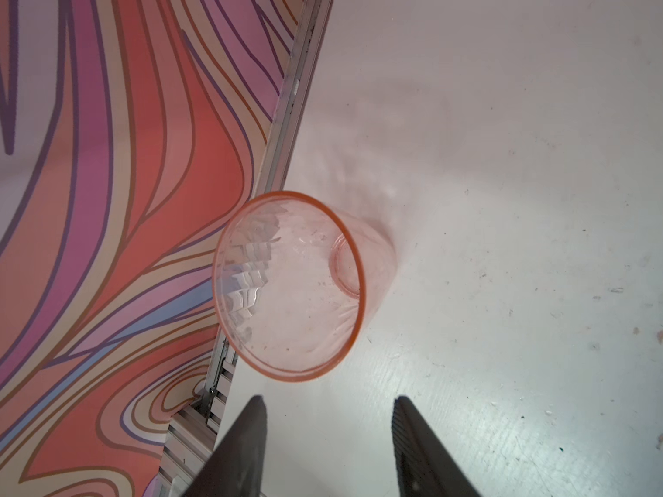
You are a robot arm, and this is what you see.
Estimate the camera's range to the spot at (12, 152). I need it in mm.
172 millimeters.
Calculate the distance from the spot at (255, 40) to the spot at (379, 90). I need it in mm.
140 millimeters.
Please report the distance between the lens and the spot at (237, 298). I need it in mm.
158 millimeters.
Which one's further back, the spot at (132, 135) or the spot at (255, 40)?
The spot at (255, 40).
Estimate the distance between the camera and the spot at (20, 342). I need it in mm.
205 millimeters.
